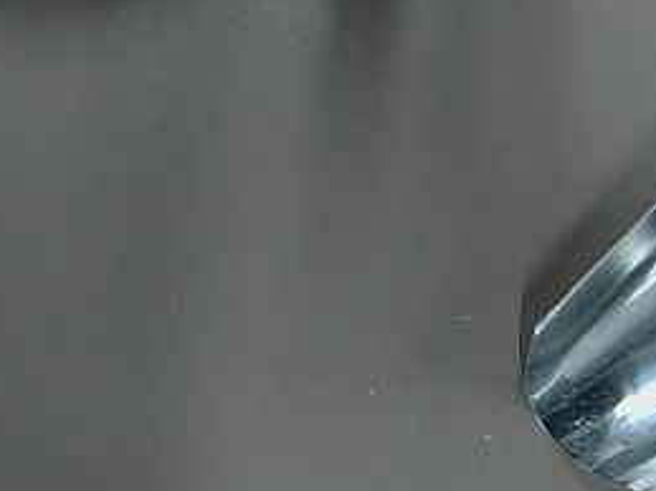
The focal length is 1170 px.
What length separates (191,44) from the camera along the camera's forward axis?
1.402 ft

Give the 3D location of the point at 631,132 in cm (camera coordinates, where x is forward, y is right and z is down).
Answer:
(43.3, 11.2, -4.2)

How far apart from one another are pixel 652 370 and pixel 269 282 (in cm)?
13.6

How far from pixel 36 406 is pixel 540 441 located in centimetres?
17.8

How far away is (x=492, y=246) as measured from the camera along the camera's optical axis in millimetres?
425

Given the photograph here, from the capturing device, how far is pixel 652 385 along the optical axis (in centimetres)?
40.3

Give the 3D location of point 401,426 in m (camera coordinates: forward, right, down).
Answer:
(0.415, 0.026, 0.064)

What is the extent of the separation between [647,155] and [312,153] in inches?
4.85

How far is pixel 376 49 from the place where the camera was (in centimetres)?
43.1

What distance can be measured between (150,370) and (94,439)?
0.030m

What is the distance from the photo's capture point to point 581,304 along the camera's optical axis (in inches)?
15.83

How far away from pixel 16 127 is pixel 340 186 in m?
0.119

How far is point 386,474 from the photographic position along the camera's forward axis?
41.3cm

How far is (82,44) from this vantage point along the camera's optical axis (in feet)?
1.394

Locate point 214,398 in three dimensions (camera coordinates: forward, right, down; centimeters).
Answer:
(41.2, -4.0, 5.4)

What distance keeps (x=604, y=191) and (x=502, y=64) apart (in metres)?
0.060

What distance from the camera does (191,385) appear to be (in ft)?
1.354

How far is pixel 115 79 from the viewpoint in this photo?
1.391 ft
